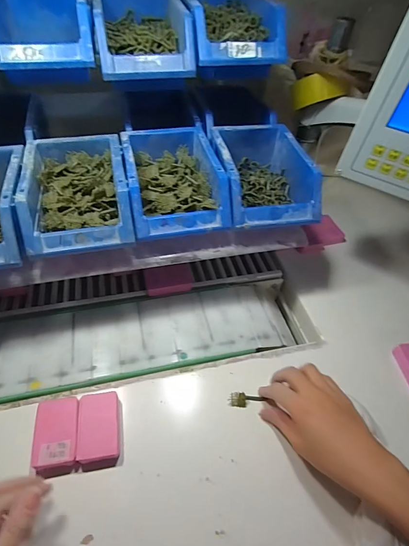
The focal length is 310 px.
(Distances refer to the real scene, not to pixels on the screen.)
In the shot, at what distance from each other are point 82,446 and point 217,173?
36.0 centimetres

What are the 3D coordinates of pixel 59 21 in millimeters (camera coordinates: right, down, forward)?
(-221, -382, 473)

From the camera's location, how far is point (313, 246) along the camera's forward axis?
23.47 inches

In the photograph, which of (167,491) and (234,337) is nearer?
(167,491)

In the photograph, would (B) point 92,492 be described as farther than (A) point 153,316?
No

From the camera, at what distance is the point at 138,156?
0.47 metres

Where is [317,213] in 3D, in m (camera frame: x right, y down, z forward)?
(0.151, -0.079, 0.423)

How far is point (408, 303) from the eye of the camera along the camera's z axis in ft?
1.69

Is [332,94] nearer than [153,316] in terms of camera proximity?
No

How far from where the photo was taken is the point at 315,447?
1.011 ft

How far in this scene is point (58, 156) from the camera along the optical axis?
441 millimetres

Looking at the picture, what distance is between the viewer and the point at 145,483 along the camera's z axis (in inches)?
12.92

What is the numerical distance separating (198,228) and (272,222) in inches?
3.94

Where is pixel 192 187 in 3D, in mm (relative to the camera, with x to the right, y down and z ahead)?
(-17, -118, 431)

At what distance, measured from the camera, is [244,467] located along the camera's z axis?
0.35m

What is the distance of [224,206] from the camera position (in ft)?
1.31

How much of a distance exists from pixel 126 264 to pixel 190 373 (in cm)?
16.9

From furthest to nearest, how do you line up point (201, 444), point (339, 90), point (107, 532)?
point (339, 90), point (201, 444), point (107, 532)

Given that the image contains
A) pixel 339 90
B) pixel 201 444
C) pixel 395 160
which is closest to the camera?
pixel 201 444

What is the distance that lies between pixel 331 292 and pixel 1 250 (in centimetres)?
48.1

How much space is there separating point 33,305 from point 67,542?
0.31m

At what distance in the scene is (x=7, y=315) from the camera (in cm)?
45.1

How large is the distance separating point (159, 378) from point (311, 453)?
0.640ft
